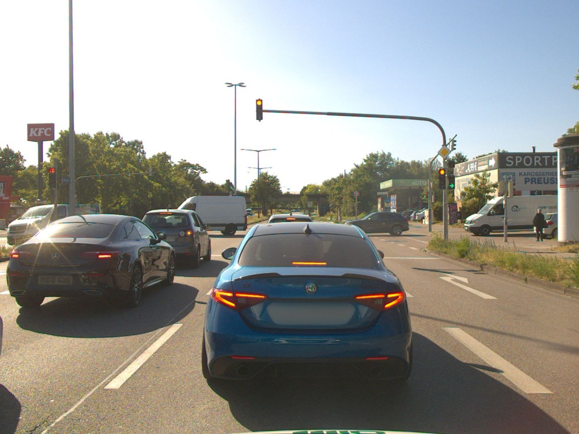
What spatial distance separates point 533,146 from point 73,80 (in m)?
52.3

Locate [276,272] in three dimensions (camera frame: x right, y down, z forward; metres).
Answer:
(-0.10, 0.43, 4.76)

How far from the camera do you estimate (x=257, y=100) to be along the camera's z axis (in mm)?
24278

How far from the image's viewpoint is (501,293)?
460 inches

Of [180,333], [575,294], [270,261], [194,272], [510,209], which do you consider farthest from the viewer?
[510,209]

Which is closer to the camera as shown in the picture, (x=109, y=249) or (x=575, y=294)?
(x=109, y=249)

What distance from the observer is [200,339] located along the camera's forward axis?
7221 mm

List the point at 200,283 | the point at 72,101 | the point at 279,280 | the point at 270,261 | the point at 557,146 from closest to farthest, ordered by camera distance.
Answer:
the point at 279,280
the point at 270,261
the point at 200,283
the point at 557,146
the point at 72,101

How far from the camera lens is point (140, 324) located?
8100mm

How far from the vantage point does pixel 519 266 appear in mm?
15096

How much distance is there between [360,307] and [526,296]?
7.94 metres

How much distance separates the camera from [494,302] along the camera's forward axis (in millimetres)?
10334

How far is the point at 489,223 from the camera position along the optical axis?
127ft

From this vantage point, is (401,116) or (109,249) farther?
(401,116)

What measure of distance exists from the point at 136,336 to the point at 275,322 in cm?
327

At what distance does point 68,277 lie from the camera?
8.57 m

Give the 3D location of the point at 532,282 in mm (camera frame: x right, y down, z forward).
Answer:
(5679, 1466, 13489)

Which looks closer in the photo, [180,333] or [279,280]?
[279,280]

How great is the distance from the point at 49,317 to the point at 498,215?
34256mm

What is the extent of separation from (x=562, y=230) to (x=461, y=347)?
18091 mm

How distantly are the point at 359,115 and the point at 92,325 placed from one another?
18316mm

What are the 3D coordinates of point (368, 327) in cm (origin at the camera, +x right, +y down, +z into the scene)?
(62, 83, 458)

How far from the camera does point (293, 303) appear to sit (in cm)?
444
